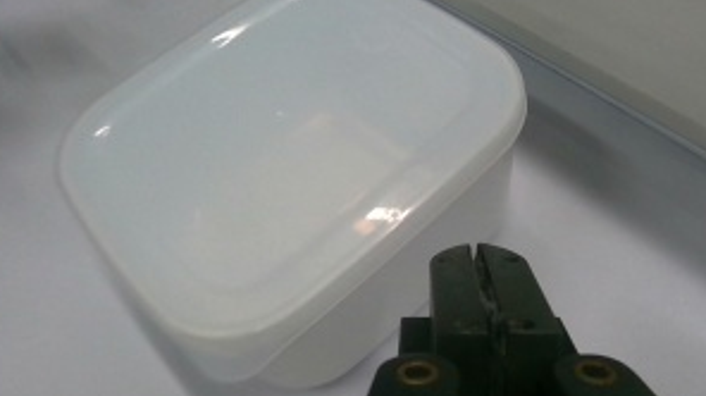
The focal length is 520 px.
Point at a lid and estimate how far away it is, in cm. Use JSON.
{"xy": [285, 172], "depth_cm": 14.4}
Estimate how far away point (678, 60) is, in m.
0.213
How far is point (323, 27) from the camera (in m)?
0.171
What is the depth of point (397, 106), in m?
0.151
